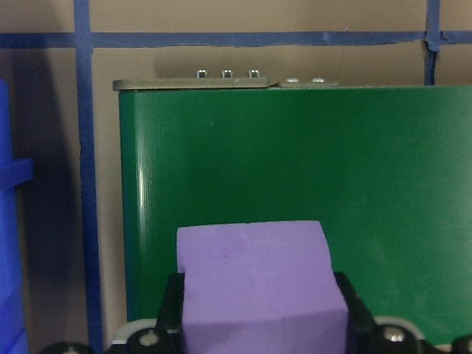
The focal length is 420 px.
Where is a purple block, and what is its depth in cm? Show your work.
Location: (264, 302)
Edges: (185, 291), (339, 291)
Size in the image = 339 - 185 = 154 px
Physical size ≈ 4.9 cm
Depth = focal length × physical size / size in the image = 420 × 4.9 / 154 = 13.4 cm
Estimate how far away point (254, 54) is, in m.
0.284
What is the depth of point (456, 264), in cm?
23.6
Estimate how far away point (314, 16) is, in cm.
28.5
